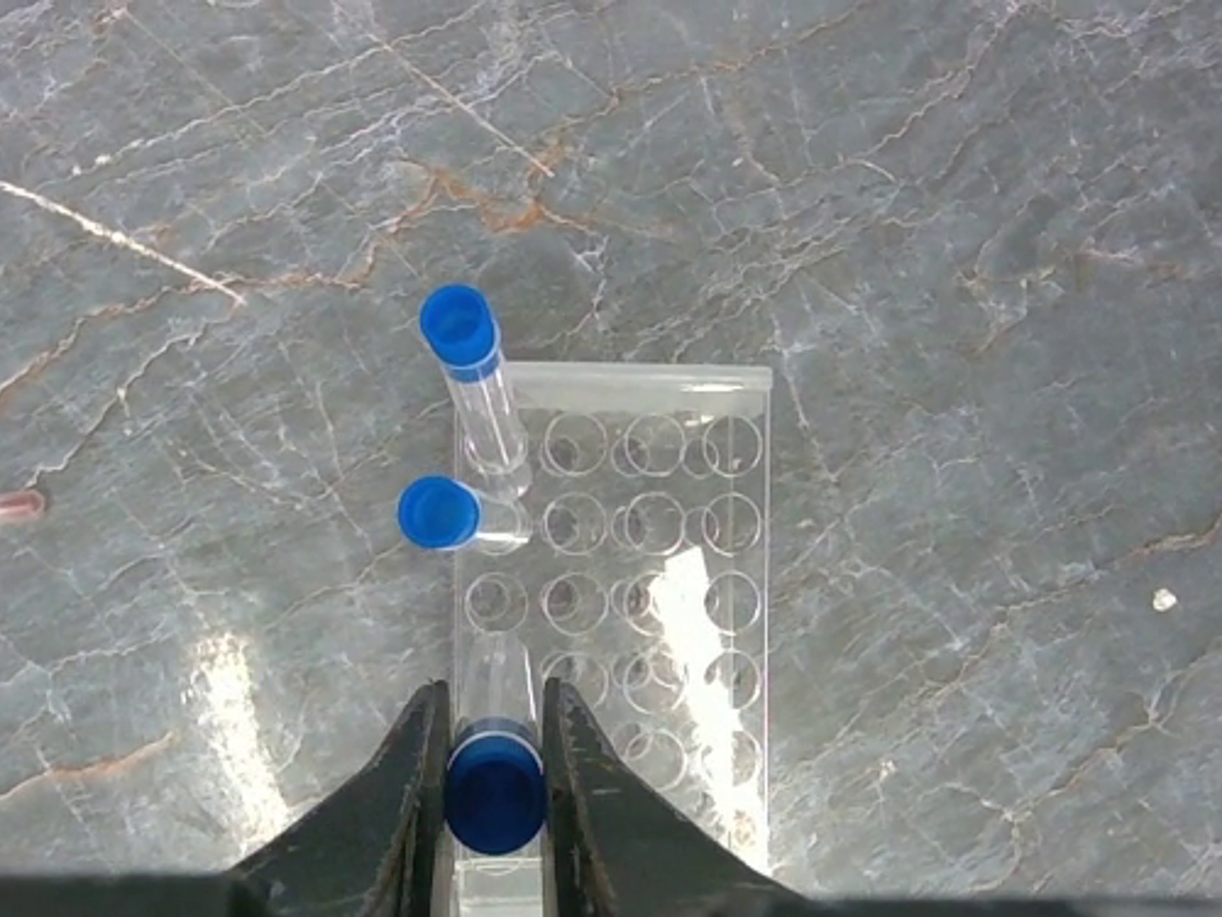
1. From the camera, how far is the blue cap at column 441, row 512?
I'd estimate 164 mm.
